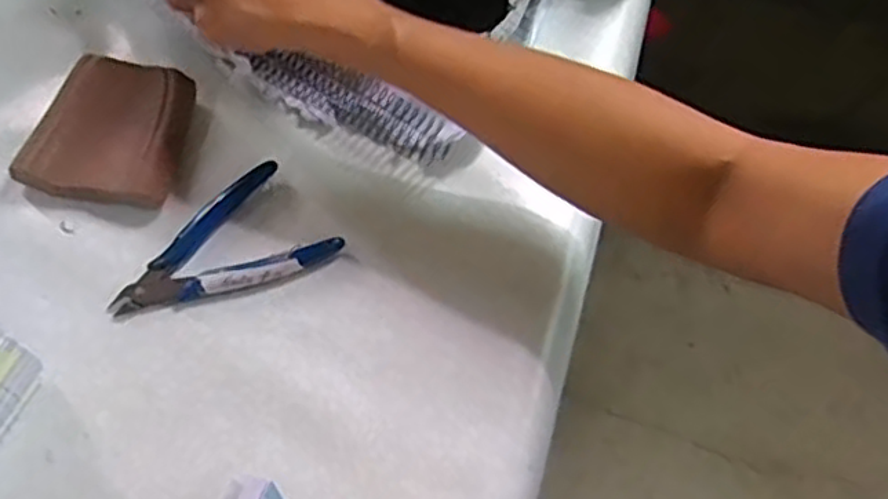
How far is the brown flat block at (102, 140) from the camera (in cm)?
47.4
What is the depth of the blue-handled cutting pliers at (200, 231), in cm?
44.7
